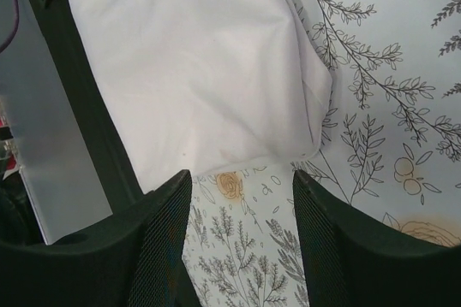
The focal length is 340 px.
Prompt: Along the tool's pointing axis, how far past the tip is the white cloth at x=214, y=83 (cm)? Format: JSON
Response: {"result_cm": 7.2}

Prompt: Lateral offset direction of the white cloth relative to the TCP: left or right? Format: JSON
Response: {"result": "left"}

